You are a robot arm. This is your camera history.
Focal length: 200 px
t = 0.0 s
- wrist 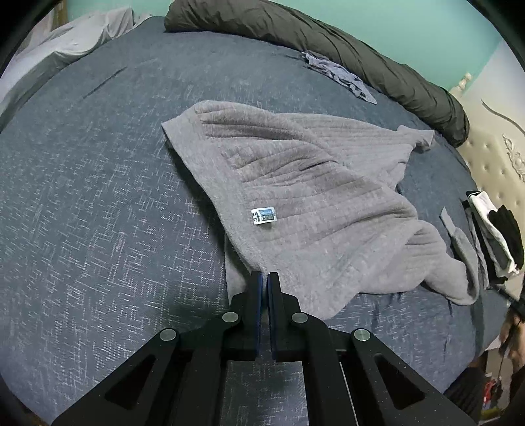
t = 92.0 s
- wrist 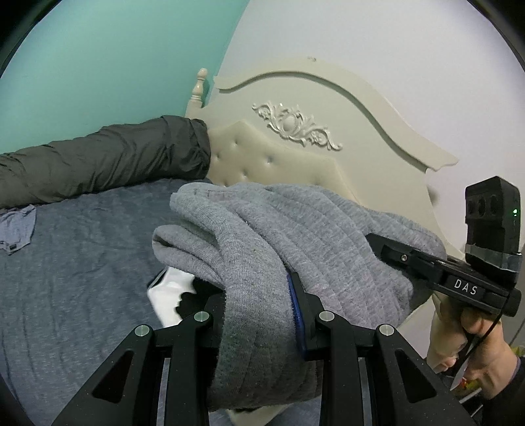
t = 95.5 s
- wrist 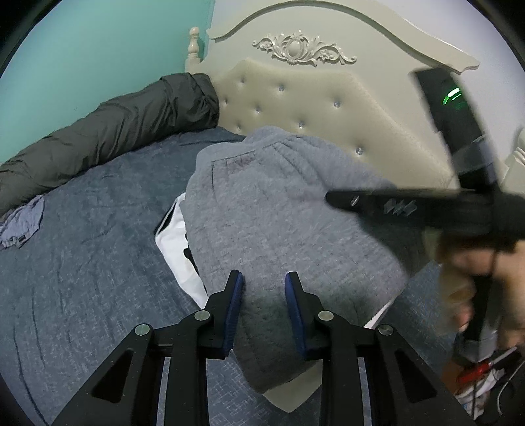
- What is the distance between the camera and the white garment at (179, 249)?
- About 283 millimeters
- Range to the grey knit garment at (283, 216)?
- About 165 millimeters
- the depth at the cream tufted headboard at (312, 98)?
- About 472 millimeters
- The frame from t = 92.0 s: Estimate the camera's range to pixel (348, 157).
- About 497 millimeters
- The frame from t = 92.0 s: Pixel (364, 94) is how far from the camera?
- About 402 millimeters
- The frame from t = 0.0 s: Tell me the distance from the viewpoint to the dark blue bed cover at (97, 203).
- About 167 millimeters
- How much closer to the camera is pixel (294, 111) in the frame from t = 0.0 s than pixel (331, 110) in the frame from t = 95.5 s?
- 98 millimeters
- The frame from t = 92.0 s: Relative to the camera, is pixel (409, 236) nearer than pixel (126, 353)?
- No
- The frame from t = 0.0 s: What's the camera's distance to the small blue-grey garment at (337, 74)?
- About 551 millimeters
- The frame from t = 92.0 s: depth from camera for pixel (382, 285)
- About 130 millimeters
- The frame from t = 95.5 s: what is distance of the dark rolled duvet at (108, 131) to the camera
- About 551 millimeters
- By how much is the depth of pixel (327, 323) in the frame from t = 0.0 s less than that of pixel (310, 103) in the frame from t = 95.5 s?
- 286 millimeters
